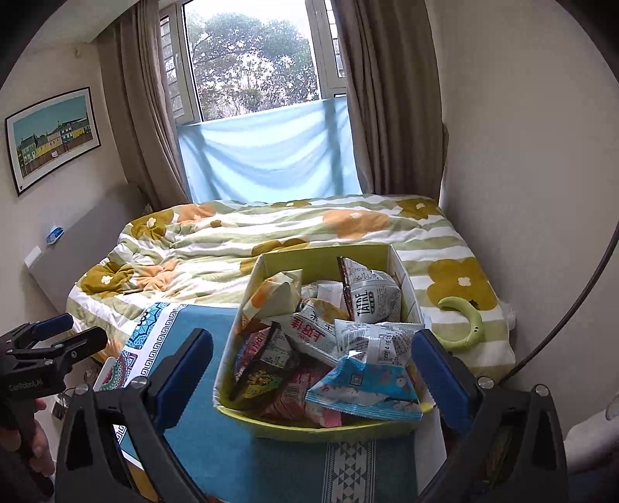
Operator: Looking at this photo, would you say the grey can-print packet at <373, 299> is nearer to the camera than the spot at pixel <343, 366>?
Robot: no
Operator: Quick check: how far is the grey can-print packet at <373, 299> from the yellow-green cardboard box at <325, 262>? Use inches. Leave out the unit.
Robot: 5.8
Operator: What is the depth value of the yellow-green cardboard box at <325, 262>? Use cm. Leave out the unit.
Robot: 43.0
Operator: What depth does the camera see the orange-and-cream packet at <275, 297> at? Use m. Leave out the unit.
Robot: 0.288
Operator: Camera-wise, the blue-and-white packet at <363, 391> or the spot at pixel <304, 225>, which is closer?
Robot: blue-and-white packet at <363, 391>
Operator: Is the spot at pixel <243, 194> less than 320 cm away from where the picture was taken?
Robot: yes
